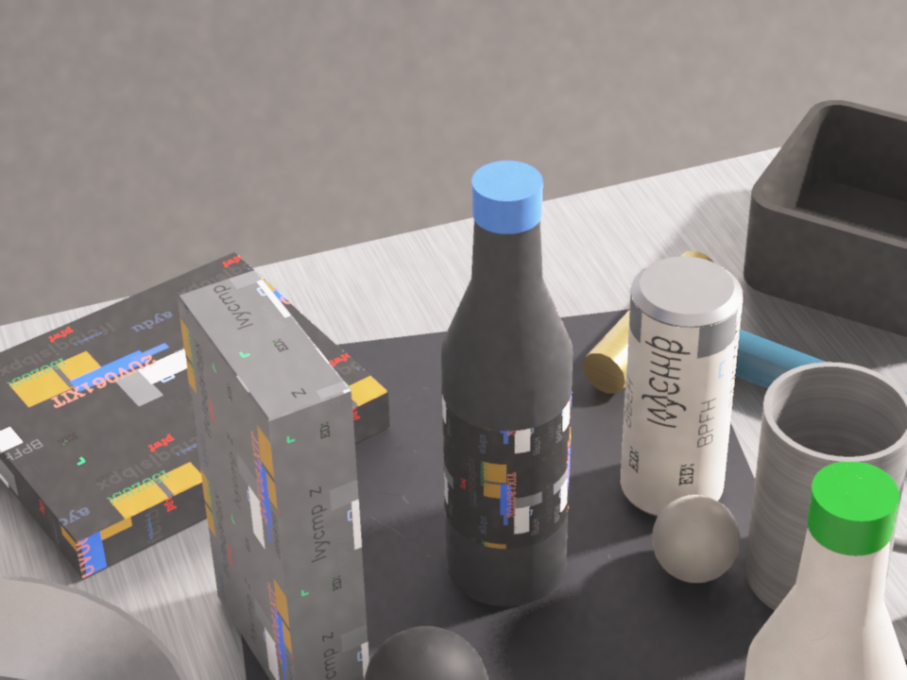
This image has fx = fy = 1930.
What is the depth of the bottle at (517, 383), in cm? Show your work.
Real size ≈ 5.8 cm
Endpoints: (442, 383), (571, 383)
Size in the image = 571 - 442 = 129 px
Distance = focal length × real size / size in the image = 1930 × 5.8 / 129 = 86.8 cm
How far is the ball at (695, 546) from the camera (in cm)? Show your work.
Real size ≈ 4.2 cm
Endpoints: (695, 495), (695, 582)
Size in the image = 582 - 495 = 87 px
Distance = focal length × real size / size in the image = 1930 × 4.2 / 87 = 93.2 cm
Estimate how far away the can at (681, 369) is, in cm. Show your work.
Real size ≈ 12.6 cm
Endpoints: (675, 500), (688, 257)
Size in the image = √((688 - 675)² + (500 - 257)²) = 243 px
Distance = focal length × real size / size in the image = 1930 × 12.6 / 243 = 100.1 cm
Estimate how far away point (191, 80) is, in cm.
298.9
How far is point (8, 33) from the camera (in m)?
3.109
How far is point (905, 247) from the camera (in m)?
1.063
